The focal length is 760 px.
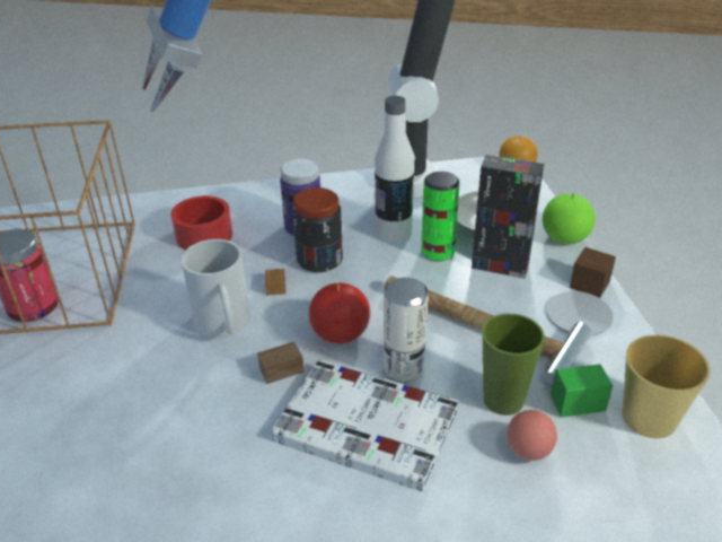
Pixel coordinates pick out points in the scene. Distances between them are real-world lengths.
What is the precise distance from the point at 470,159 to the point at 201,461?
791mm

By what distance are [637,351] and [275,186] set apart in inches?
27.75

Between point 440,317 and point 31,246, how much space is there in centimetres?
56.0

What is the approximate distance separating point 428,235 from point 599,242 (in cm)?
171.8

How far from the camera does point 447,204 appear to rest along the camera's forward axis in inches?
43.24

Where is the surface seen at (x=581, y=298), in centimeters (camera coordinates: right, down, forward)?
(31.8, 4.0, 108.3)

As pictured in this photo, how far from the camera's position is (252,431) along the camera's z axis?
0.905 metres

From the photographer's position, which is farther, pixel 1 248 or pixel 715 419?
pixel 1 248

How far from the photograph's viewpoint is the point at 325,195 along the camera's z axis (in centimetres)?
110.6

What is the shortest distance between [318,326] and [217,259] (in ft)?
0.584

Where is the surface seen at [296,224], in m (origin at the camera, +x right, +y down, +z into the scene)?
(-0.094, -0.068, 1.104)

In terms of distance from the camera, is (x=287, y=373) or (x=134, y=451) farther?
(x=287, y=373)

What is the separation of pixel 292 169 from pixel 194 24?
253mm

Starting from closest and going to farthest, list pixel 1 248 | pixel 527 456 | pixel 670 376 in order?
pixel 527 456
pixel 670 376
pixel 1 248

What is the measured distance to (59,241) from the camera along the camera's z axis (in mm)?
1223

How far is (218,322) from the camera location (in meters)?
1.017

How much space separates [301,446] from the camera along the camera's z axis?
34.44 inches

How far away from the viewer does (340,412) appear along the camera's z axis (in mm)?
904

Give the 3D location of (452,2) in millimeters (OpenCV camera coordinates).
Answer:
(138, -402, 1132)

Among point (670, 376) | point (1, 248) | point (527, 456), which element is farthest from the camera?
point (1, 248)

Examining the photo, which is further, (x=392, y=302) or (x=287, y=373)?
(x=287, y=373)

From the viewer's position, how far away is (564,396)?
0.891m

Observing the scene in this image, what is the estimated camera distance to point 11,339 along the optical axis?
1041mm
